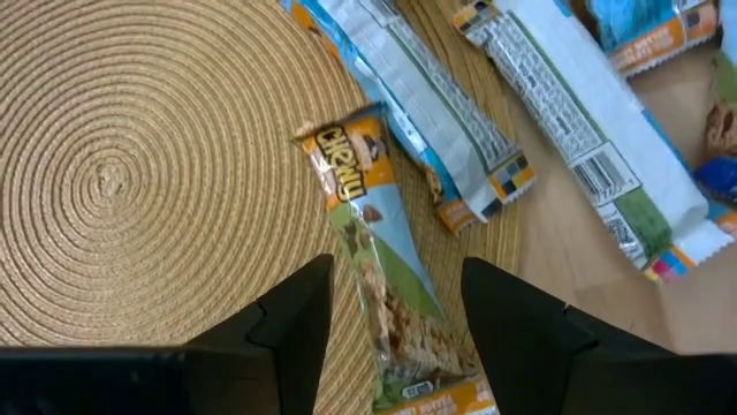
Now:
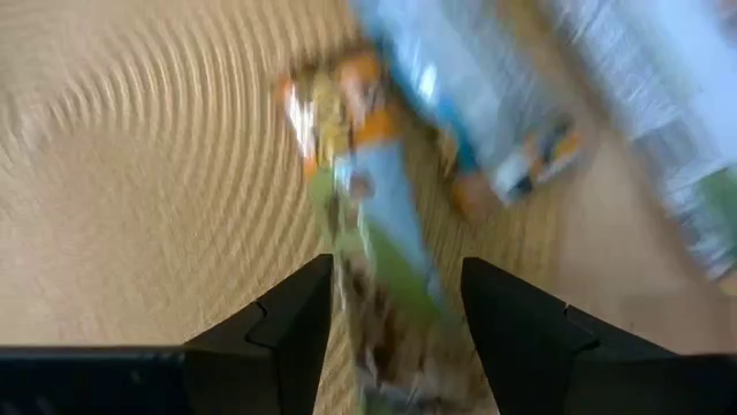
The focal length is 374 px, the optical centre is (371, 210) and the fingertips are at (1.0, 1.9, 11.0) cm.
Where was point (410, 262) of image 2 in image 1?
[410, 269]
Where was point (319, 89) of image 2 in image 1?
[336, 143]
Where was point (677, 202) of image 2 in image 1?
[609, 211]
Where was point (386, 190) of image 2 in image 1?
[390, 216]
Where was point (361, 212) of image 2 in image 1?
[372, 233]
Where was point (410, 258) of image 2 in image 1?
[410, 266]
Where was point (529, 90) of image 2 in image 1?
[493, 135]
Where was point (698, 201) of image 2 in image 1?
[623, 211]
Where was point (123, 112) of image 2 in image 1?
[182, 164]
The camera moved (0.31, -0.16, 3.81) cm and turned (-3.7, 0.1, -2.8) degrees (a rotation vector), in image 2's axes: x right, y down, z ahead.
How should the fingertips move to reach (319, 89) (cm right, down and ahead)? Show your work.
Same point in image 1: (336, 143)
Lens distortion: small
Without the rotation = (336, 143) rotated by (3.7, -0.1, 2.8) degrees = (339, 116)
Shift in y = 116 − 89 = 27 px
Pixels from centre = 116 − 210 = -94 px
Depth = (focal length × move down − pixels from centre × move ahead) / shift = (374 × (-0.16) − (-94) × 3.81) / 27 = (-59.84 − (-358.14)) / 27 = 298.3 / 27 = 11.0 cm
Right of the camera = (x − centre x) × depth / focal length = (319 − 371) × 11.0 / 374 = -1.5 cm
Down from the camera = (y − centre y) × depth / focal length = (89 − 210) × 11.0 / 374 = -3.6 cm
From the fingertips = (right, down, depth) − fingertips = (-1.5, -3.6, 11.0) − (1.0, 1.9, 11.0) = (-2.5, -5.5, 0.0) cm
Between the fingers? no
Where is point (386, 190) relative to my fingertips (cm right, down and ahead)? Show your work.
Same point in image 1: (390, 216)
Lens distortion: small
Without the rotation = (390, 216) rotated by (3.7, -0.1, 2.8) degrees = (390, 193)
Shift in x = 390 − 386 = 4 px, too small to triangulate
Depth by eye ≈ 10.7 cm
Right of the camera = (x − centre x) × depth / focal length = (386 − 371) × 10.7 / 374 = 0.4 cm
Down from the camera = (y − centre y) × depth / focal length = (190 − 210) × 10.7 / 374 = -0.6 cm
From the fingertips = (right, down, depth) − fingertips = (0.4, -0.6, 10.7) − (1.0, 1.9, 11.0) = (-0.6, -2.5, -0.3) cm
Between the fingers? no
